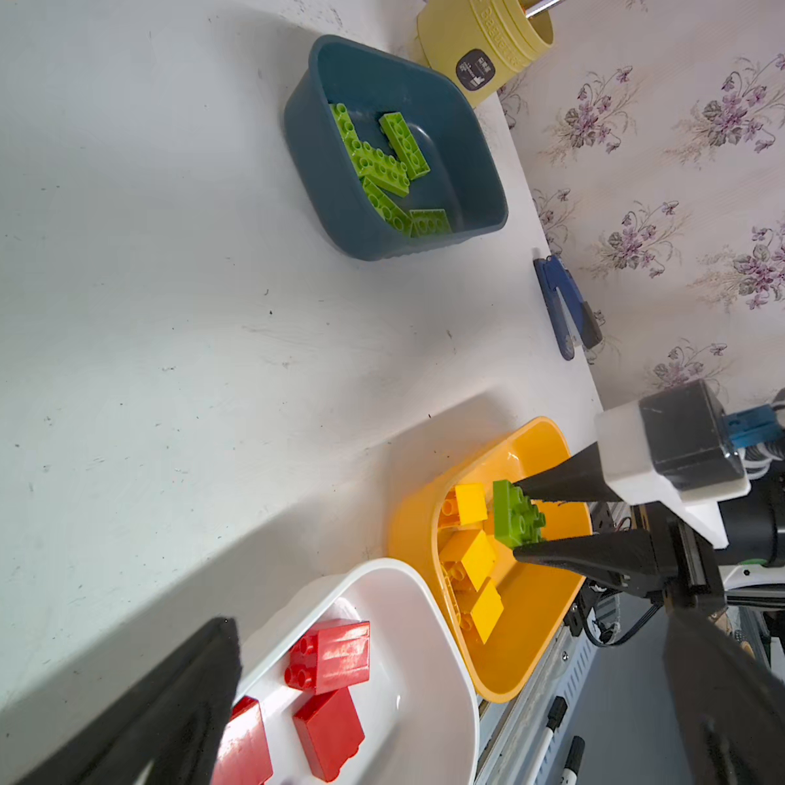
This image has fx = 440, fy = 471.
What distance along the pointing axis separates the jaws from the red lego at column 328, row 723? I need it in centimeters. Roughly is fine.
10 cm
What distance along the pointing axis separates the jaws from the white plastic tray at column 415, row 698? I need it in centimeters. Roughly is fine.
13 cm
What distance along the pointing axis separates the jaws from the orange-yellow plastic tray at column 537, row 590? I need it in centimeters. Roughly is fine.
25 cm
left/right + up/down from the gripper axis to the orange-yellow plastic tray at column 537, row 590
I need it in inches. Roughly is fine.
right by 3 in, down by 11 in
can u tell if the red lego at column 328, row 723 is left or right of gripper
left
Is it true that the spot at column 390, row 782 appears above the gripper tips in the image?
no
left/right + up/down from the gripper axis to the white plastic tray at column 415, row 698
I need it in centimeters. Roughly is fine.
left by 3 cm, down by 25 cm
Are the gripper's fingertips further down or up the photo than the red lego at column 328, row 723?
up
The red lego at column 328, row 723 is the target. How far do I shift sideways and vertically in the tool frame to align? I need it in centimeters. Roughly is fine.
left by 8 cm, down by 21 cm
